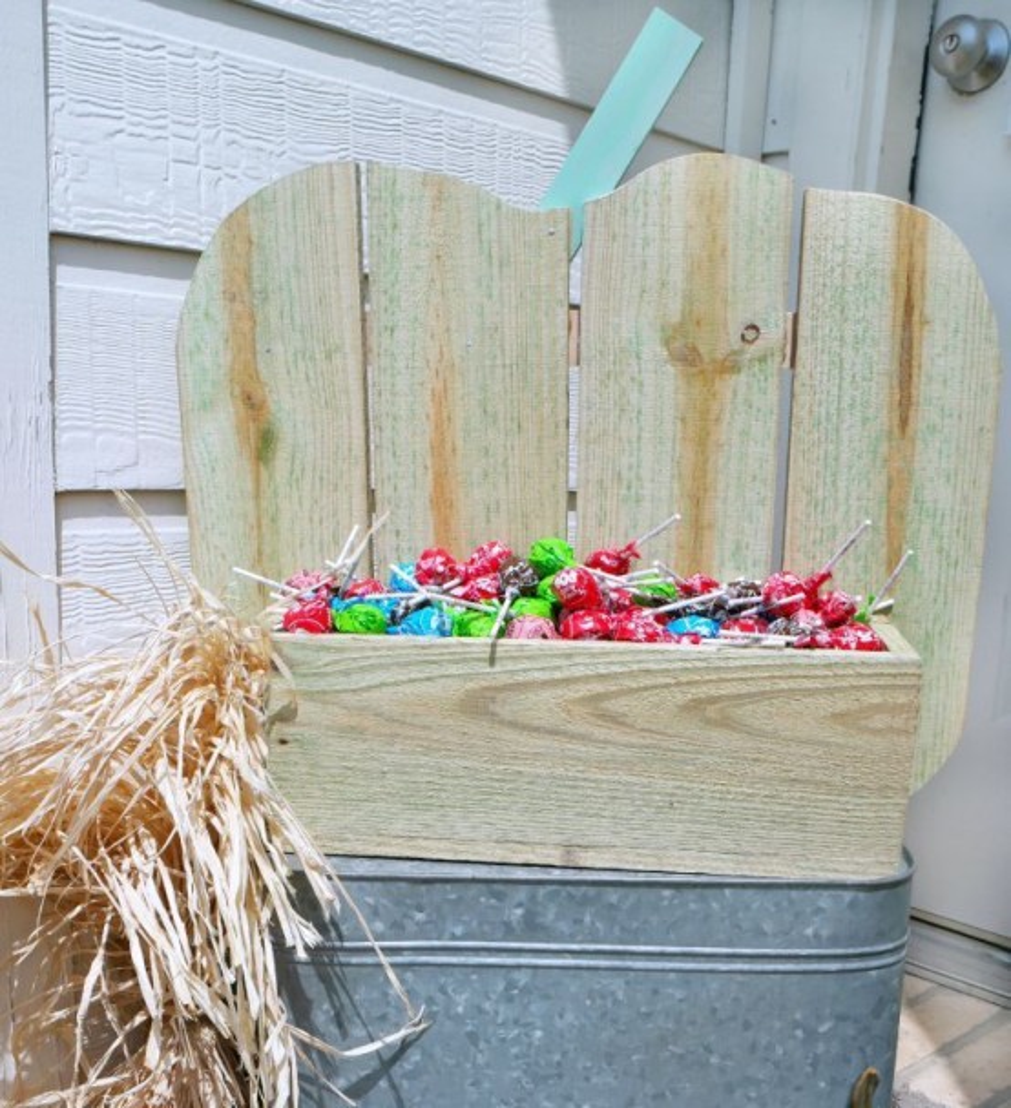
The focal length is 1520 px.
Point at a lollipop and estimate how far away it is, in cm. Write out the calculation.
Pixel: (626, 552)
Edges: (590, 568), (679, 519)
Size in pixels = √((679 − 590)² + (568 − 519)²) = 102 px
Physical size ≈ 7.1 cm
Distance = focal length × physical size ÷ size in pixels = 1520 × 7.1 ÷ 102 = 105.8 cm
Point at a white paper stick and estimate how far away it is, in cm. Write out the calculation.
Pixel: (688, 603)
Edges: (650, 614), (725, 592)
Size in pixels = √((725 − 650)² + (614 − 592)²) = 78 px
Physical size ≈ 5.2 cm
Distance = focal length × physical size ÷ size in pixels = 1520 × 5.2 ÷ 78 = 101.3 cm
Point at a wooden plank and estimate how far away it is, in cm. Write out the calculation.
Pixel: (599, 756)
Edges: (276, 740), (906, 767)
Size in pixels = √((906 − 276)² + (767 − 740)²) = 631 px
Physical size ≈ 38.9 cm
Distance = focal length × physical size ÷ size in pixels = 1520 × 38.9 ÷ 631 = 93.7 cm
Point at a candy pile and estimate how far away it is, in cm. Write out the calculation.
Pixel: (575, 599)
Edges: (241, 572), (887, 605)
Size in pixels = √((887 − 241)² + (605 − 572)²) = 647 px
Physical size ≈ 43.1 cm
Distance = focal length × physical size ÷ size in pixels = 1520 × 43.1 ÷ 647 = 101.3 cm
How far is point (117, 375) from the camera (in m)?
1.12
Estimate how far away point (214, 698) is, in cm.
96.4
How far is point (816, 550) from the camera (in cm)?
108.2
